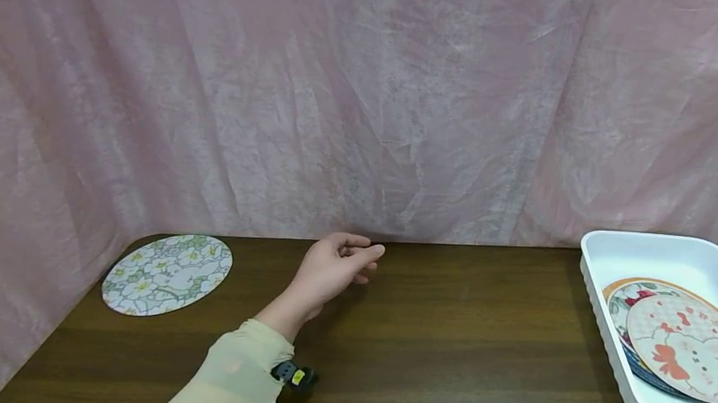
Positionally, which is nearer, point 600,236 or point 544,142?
point 544,142

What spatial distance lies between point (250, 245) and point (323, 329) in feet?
0.84

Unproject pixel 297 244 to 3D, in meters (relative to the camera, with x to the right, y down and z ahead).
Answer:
(-0.111, 0.089, 0.832)

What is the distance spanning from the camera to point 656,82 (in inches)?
18.17

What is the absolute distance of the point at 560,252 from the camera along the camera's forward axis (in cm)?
74.0

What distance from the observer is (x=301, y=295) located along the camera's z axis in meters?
0.52

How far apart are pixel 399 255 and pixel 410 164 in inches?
9.01

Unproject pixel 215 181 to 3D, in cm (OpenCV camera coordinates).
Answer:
(-22.4, -3.7, 72.3)

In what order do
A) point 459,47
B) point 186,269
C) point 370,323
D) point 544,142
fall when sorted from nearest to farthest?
point 459,47, point 544,142, point 370,323, point 186,269

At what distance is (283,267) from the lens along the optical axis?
775 millimetres

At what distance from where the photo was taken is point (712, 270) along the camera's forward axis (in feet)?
2.00

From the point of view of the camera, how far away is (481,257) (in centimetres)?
75.4

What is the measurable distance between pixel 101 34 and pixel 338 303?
49.8cm

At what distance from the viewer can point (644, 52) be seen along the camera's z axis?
44.3 centimetres

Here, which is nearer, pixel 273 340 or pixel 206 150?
pixel 273 340

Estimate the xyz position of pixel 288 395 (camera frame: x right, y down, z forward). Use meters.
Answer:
(-0.082, 0.266, 0.566)

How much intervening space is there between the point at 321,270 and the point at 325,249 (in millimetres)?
38

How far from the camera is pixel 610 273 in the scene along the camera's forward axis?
656mm

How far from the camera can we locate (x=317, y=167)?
67.8 centimetres

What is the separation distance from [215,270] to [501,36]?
59.6 centimetres

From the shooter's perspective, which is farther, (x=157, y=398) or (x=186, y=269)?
(x=186, y=269)

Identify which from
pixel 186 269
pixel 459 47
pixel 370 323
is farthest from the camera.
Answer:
pixel 186 269

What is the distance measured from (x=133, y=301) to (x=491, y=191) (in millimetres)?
573
